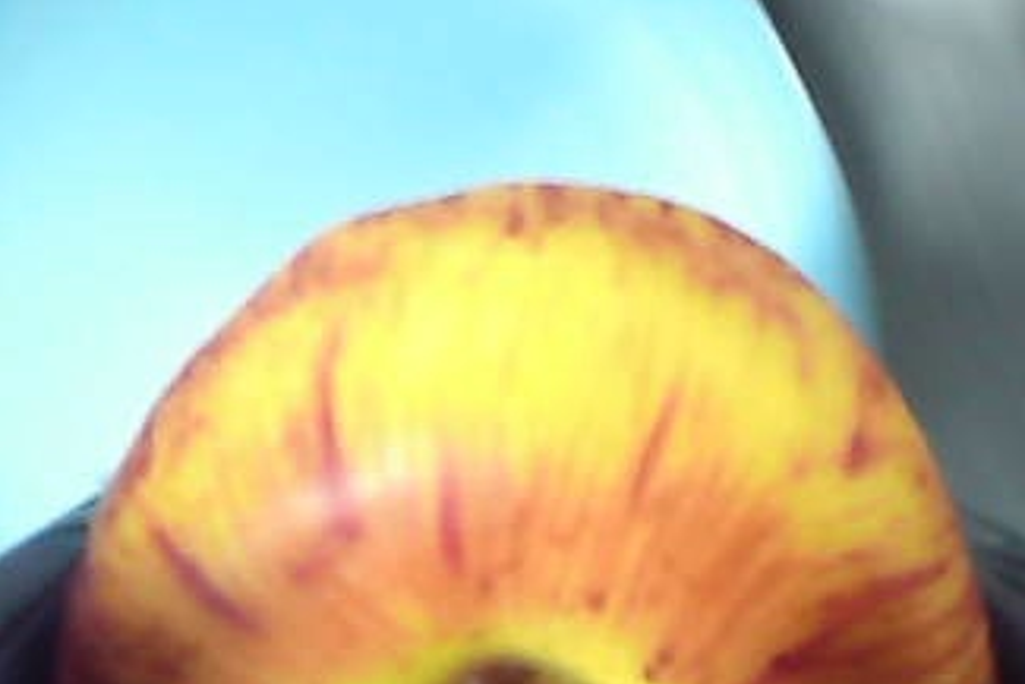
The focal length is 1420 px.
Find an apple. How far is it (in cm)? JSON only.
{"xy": [531, 553], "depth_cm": 8.5}
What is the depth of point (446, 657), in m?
0.087
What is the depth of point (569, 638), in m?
0.087
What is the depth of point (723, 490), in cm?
8.7
